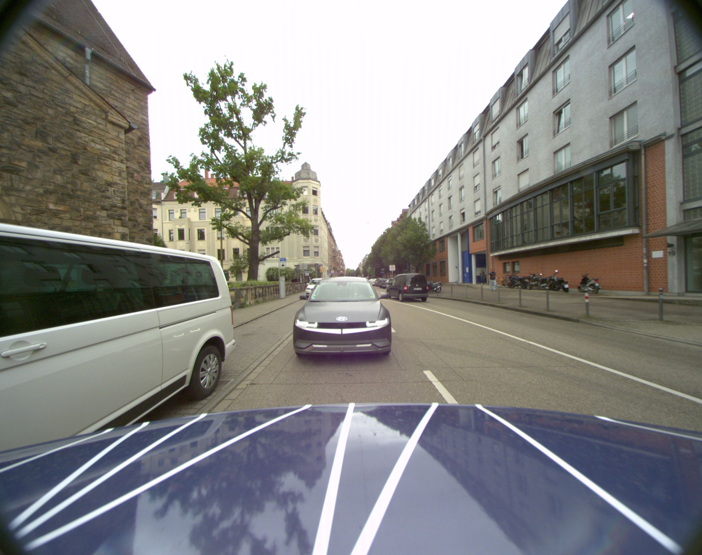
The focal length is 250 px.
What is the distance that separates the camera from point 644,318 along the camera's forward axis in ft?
26.2

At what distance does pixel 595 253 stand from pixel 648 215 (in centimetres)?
304

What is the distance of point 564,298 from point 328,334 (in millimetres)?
15276

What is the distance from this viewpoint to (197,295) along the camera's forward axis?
3.27 m

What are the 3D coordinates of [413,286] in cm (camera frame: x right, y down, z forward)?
(370, 38, 1480)

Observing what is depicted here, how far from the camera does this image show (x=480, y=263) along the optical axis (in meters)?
30.2

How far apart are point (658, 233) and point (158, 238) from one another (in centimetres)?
2650

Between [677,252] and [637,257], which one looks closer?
[677,252]

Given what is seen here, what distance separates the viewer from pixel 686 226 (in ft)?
34.3

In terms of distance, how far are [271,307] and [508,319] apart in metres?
11.8

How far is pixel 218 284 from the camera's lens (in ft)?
12.3

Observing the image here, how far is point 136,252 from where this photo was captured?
11.1 metres

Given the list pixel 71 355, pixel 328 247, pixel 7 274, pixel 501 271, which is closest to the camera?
pixel 7 274

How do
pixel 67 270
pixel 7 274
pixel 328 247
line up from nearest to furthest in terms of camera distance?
1. pixel 7 274
2. pixel 67 270
3. pixel 328 247

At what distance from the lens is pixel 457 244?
36.0 meters

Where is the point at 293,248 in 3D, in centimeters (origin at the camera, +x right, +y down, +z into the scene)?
(-1017, -551, 4298)

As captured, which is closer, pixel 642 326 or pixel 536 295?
pixel 642 326

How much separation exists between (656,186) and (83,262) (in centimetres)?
1915

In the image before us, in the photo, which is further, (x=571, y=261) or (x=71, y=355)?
(x=571, y=261)

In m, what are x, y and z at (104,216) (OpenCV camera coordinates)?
(-7.83, -2.00, 7.79)

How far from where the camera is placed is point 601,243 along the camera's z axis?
14.0m

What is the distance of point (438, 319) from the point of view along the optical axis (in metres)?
9.85

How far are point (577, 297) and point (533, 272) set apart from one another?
19.5 ft
